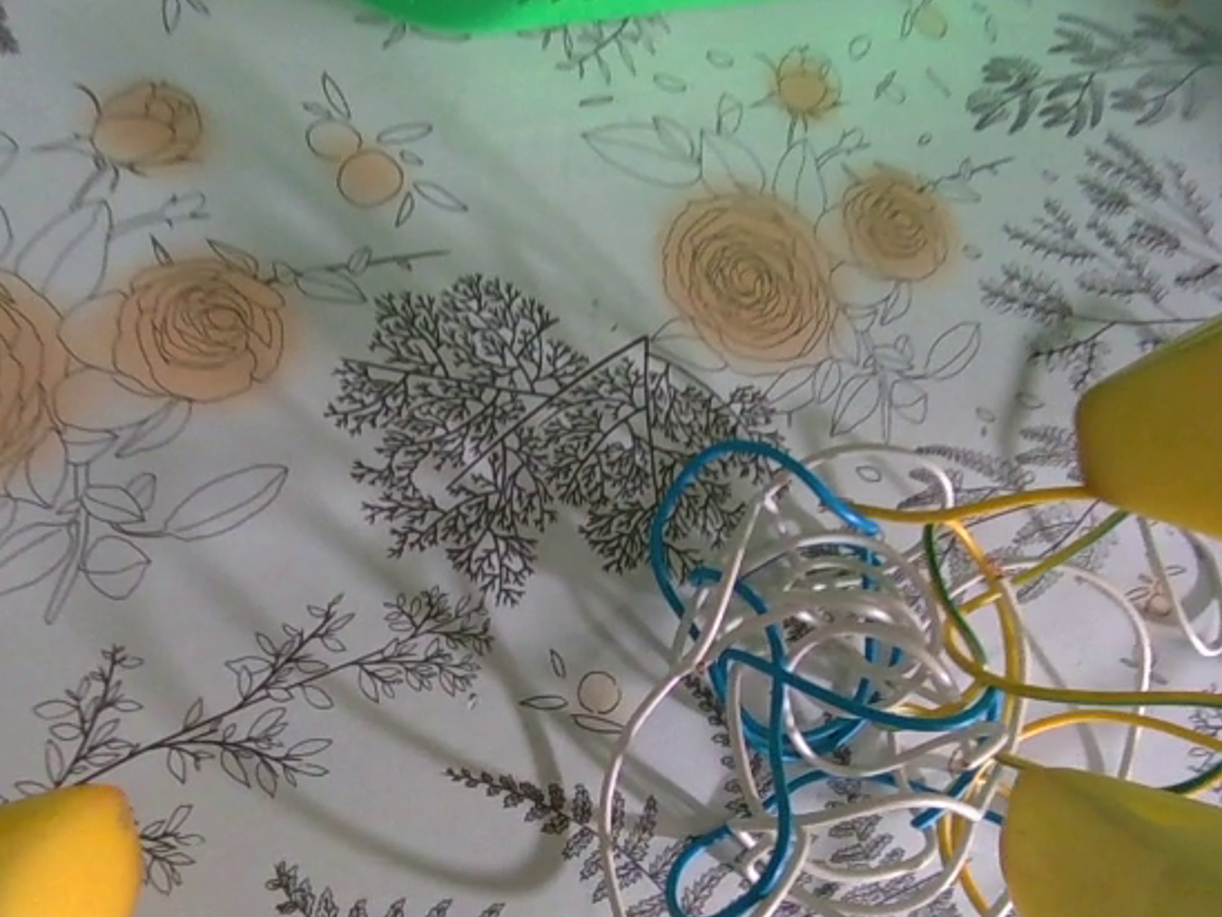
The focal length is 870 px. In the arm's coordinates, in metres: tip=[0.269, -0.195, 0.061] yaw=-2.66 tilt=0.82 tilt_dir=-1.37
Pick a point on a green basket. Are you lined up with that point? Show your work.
Green basket: at (502, 3)
Going straight down, the gripper lands at: (485, 818)
Gap right in the picture: about -0.003 m
Gap up in the picture: about 0.141 m
Picture right, in the arm's axes = (cos(yaw), sin(yaw)) = (cos(-2.66), sin(-2.66)) = (-0.886, -0.463)
Picture up, in the arm's axes = (-sin(yaw), cos(yaw)) = (0.463, -0.886)
Move = gap right * picture right + gap up * picture up = -0.003 * (-0.886, -0.463) + 0.141 * (0.463, -0.886) = (0.068, -0.124) m
New position = tip + move = (0.269, -0.195) + (0.068, -0.124) = (0.337, -0.319) m
Distance to move = sqrt(0.068^2 + (-0.124)^2) = 0.141 m
Lined up (within 0.02 m)? 0.141 >= 0.02, so no
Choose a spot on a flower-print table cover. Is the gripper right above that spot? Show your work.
Flower-print table cover: at (288, 335)
Going straight down, the gripper lands at: (485, 818)
Gap right in the picture: about -0.036 m
Gap up in the picture: about 0.078 m
Picture right, in the arm's axes = (cos(yaw), sin(yaw)) = (cos(-2.66), sin(-2.66)) = (-0.886, -0.463)
Picture up, in the arm's axes = (-sin(yaw), cos(yaw)) = (0.463, -0.886)
Move = gap right * picture right + gap up * picture up = -0.036 * (-0.886, -0.463) + 0.078 * (0.463, -0.886) = (0.068, -0.052) m
New position = tip + move = (0.269, -0.195) + (0.068, -0.052) = (0.337, -0.247) m
Distance to move = sqrt(0.068^2 + (-0.052)^2) = 0.086 m
Lined up (within 0.02 m)? 0.086 >= 0.02, so no
